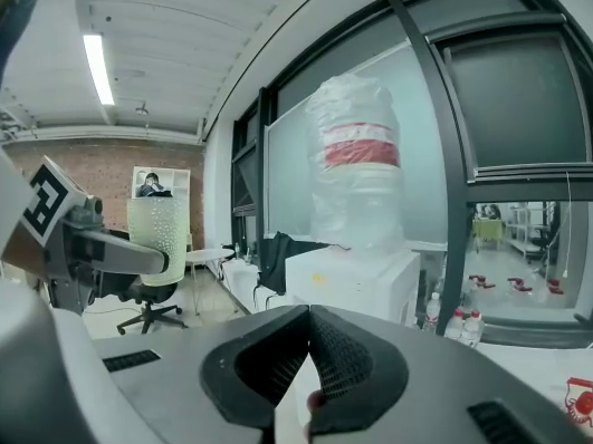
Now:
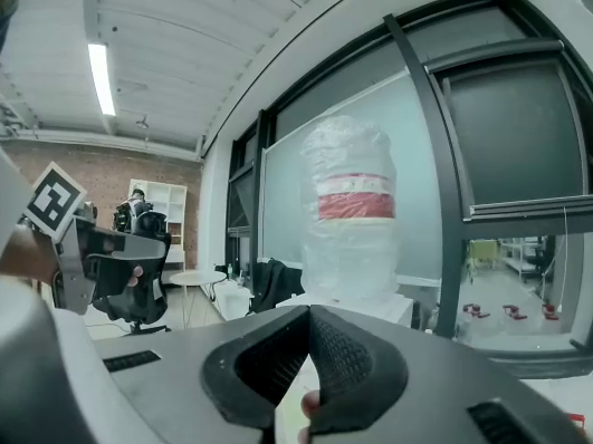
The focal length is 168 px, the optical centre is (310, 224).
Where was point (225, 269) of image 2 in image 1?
[232, 247]
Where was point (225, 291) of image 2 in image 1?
[233, 269]
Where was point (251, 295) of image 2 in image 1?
[259, 269]
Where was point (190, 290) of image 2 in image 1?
[198, 271]
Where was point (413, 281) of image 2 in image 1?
[419, 246]
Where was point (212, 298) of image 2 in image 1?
[221, 277]
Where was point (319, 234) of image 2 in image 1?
[327, 182]
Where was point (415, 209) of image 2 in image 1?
[420, 174]
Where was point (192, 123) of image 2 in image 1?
[192, 106]
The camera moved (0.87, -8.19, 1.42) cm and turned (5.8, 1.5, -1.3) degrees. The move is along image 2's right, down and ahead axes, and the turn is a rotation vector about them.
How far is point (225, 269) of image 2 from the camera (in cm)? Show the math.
In image 1: (232, 247)
Lens distortion: too large to triangulate
Depth ≈ 220.8 cm
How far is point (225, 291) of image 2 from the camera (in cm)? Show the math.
In image 1: (233, 269)
Lens distortion: too large to triangulate
Depth ≈ 172.1 cm
